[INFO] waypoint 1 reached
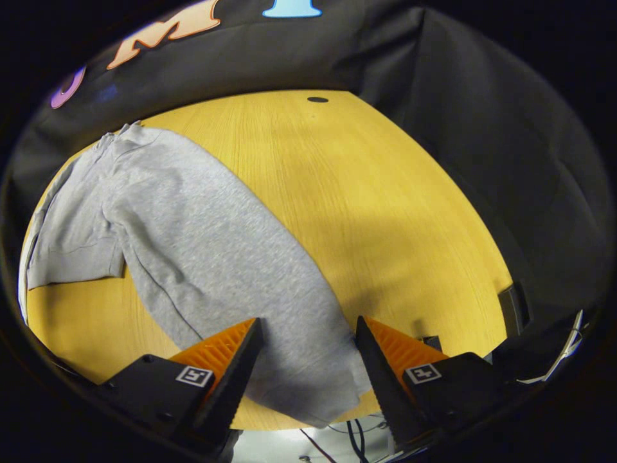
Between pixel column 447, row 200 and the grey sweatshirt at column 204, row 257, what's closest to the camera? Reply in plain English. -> Of pixel column 447, row 200 and the grey sweatshirt at column 204, row 257, nearest the camera position is the grey sweatshirt at column 204, row 257.
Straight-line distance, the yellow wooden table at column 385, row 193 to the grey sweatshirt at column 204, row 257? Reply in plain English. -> The vector from the yellow wooden table at column 385, row 193 to the grey sweatshirt at column 204, row 257 has a length of 21 centimeters.
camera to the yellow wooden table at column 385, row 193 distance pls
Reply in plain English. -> The distance between the lens and the yellow wooden table at column 385, row 193 is 23 centimeters.
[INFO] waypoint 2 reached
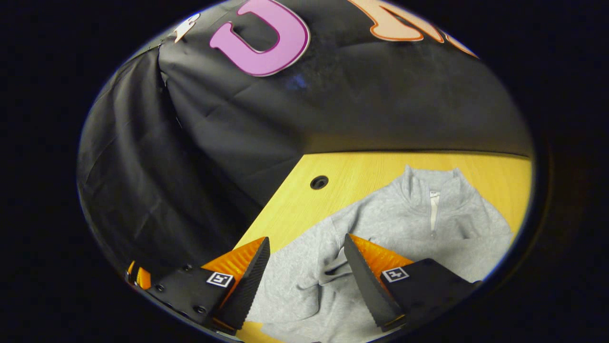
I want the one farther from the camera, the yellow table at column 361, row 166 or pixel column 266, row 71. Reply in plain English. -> Of the yellow table at column 361, row 166 and pixel column 266, row 71, the more remote from the camera is the yellow table at column 361, row 166.
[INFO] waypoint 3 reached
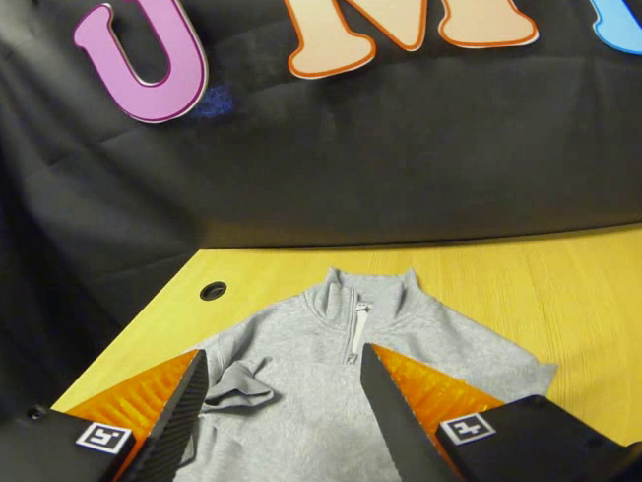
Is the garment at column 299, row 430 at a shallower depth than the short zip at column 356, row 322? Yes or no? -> Yes.
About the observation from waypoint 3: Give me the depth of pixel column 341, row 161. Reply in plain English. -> Relative to the camera, pixel column 341, row 161 sits at a depth of 48 centimeters.
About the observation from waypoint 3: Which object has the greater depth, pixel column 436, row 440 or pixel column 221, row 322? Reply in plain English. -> Given pixel column 436, row 440 and pixel column 221, row 322, the farther one from the lens is pixel column 221, row 322.
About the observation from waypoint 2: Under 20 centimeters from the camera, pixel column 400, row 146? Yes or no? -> No.
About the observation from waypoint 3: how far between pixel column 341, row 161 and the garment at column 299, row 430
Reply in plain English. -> The 3D distance between pixel column 341, row 161 and the garment at column 299, row 430 comes to 42 centimeters.
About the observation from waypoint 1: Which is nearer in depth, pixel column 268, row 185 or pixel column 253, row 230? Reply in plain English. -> Of pixel column 268, row 185 and pixel column 253, row 230, the lower depth value goes to pixel column 253, row 230.
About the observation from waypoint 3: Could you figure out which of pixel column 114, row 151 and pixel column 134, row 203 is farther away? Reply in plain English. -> In terms of distance to the camera, between pixel column 114, row 151 and pixel column 134, row 203 the larger belongs to pixel column 134, row 203.
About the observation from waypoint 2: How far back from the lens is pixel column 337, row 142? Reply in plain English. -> The estimated depth of pixel column 337, row 142 from the camera is 45 centimeters.
